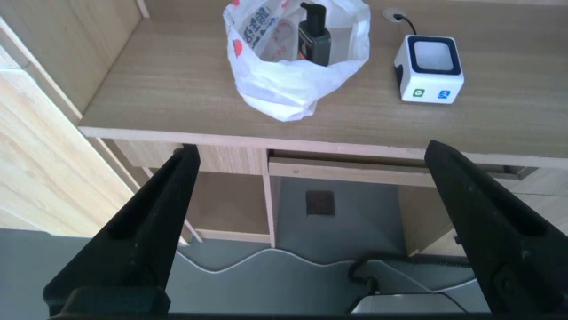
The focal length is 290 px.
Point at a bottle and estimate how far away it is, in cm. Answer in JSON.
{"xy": [314, 44], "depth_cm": 47.4}
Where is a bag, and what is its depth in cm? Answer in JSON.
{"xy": [282, 83], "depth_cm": 45.7}
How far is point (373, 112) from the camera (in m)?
0.520
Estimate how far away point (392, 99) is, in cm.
53.9
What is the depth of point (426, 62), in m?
0.507
